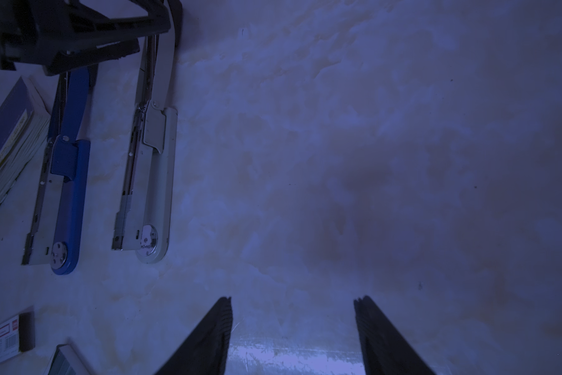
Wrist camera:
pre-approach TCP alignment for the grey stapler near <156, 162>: 146 mm to the left and 8 mm up
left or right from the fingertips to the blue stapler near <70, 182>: Left
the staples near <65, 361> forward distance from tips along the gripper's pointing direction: 59 mm
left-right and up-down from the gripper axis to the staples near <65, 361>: 232 mm to the left and 158 mm down
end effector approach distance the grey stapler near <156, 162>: 157 mm
